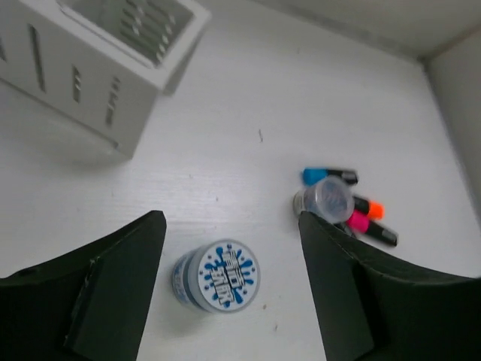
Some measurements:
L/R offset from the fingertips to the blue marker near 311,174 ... 0.105m right
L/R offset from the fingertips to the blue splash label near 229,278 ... 0.005m left
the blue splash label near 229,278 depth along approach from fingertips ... 0.016m
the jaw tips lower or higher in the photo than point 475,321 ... higher
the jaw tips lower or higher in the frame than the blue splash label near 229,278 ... higher
